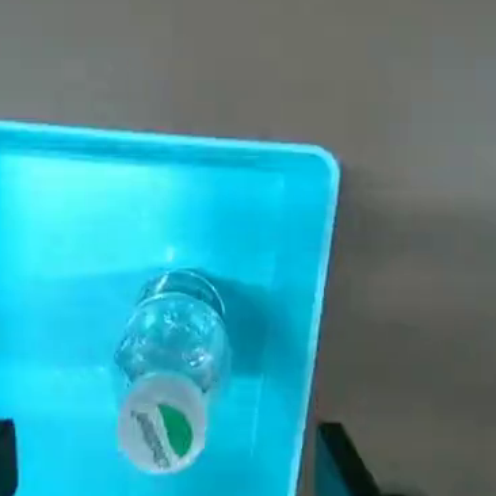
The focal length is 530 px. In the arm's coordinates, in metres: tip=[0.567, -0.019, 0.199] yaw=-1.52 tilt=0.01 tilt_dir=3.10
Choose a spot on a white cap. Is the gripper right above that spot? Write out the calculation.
White cap: pixel (161, 416)
Where the gripper would land: (173, 396)
Gap right in the picture ≈ -0.004 m
Gap up in the picture ≈ -0.006 m
Picture right, in the arm's axes = (cos(yaw), sin(yaw)) = (cos(-1.52), sin(-1.52)) = (0.051, -0.999)
Picture up, in the arm's axes = (-sin(yaw), cos(yaw)) = (0.999, 0.051)
Move = gap right × picture right + gap up × picture up = -0.004 × (0.051, -0.999) + (-0.006) × (0.999, 0.051) = (-0.006, 0.004) m
Target = tip + move = (0.567, -0.019) + (-0.006, 0.004) = (0.561, -0.015) m
Distance to move = √((-0.006)² + 0.004²) = 0.007 m
Lined up (within 0.02 m)? 0.007 < 0.02, so yes
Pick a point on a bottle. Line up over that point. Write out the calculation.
Bottle: pixel (174, 348)
Where the gripper would land: (173, 396)
Gap right in the picture ≈ -0.003 m
Gap up in the picture ≈ 0.001 m
Picture right, in the arm's axes = (cos(yaw), sin(yaw)) = (cos(-1.52), sin(-1.52)) = (0.051, -0.999)
Picture up, in the arm's axes = (-sin(yaw), cos(yaw)) = (0.999, 0.051)
Move = gap right × picture right + gap up × picture up = -0.003 × (0.051, -0.999) + 0.001 × (0.999, 0.051) = (0.001, 0.003) m
Target = tip + move = (0.567, -0.019) + (0.001, 0.003) = (0.568, -0.016) m
Distance to move = √(0.001² + 0.003²) = 0.003 m
Lined up before the move (within 0.02 m)? 0.003 < 0.02, so yes
